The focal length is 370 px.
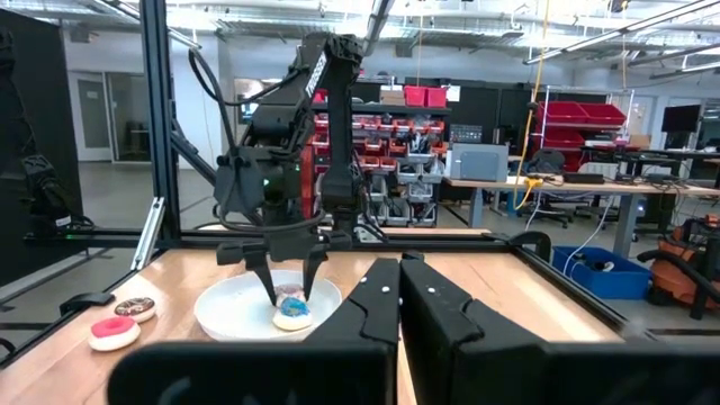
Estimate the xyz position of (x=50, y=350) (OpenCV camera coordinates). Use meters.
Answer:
(-0.352, 0.166, 0.409)

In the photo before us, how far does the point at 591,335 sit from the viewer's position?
472mm

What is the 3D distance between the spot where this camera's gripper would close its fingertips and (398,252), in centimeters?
66.1

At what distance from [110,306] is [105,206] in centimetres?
344.8

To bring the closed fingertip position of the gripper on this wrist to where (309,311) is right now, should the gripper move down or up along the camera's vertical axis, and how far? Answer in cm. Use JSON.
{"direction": "down", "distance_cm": 12.3}

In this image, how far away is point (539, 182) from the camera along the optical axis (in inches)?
85.94

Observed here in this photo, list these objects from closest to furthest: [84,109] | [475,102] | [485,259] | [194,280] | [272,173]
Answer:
1. [272,173]
2. [194,280]
3. [485,259]
4. [475,102]
5. [84,109]

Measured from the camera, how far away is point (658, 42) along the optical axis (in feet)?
14.69

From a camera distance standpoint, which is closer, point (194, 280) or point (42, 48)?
point (194, 280)

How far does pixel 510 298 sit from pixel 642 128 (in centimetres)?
551.2

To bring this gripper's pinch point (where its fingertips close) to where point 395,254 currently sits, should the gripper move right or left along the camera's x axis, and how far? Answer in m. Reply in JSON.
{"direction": "right", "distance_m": 0.061}

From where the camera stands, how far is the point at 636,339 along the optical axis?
0.45 metres

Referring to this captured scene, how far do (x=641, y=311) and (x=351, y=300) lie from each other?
2.68m

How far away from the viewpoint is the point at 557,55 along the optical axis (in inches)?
188.54

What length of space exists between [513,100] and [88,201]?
4343 millimetres

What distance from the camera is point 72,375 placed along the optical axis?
37.2 cm

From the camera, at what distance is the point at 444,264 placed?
2.281ft

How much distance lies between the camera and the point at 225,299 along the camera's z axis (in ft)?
1.64

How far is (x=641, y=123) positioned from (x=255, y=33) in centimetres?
512.2

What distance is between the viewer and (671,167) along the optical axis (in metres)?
3.02

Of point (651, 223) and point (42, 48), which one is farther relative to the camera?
point (651, 223)

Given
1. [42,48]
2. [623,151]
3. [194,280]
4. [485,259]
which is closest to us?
[194,280]

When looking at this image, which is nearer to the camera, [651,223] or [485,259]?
[485,259]

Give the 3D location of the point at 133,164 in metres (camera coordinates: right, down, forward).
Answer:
(-3.136, -0.540, 4.998)

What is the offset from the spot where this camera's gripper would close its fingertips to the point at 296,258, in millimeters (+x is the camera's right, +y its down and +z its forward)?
(-90, 49, 345)

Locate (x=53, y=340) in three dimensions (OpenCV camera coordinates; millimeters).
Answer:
(-364, 162, 428)

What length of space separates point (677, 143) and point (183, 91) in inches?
209.40
